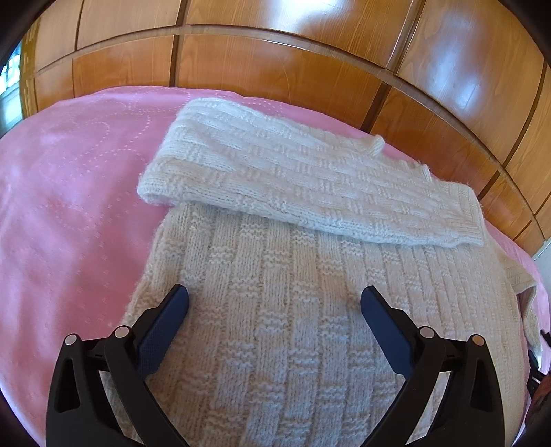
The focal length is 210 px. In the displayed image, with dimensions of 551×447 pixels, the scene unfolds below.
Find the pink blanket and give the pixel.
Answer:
(69, 193)

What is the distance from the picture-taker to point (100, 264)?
0.327ft

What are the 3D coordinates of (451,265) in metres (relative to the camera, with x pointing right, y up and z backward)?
(0.176, -0.035, -0.157)

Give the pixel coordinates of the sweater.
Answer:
(293, 309)

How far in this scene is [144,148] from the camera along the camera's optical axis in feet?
0.568

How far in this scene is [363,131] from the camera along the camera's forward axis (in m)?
0.349

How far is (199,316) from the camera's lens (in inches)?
3.78

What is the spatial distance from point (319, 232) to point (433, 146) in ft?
1.288

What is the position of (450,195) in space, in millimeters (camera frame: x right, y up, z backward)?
(266, 54, -241)

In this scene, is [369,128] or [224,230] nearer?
[224,230]

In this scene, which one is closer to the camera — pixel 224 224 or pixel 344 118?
pixel 224 224

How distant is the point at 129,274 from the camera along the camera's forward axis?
0.104 meters

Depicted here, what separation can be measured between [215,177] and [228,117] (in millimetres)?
81

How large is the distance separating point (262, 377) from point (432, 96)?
0.470 m

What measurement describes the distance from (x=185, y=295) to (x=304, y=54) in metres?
0.384

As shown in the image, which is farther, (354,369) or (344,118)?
(344,118)

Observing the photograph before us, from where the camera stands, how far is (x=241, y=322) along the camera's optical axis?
3.85 inches

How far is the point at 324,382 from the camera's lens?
85 mm

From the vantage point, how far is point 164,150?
0.135 m
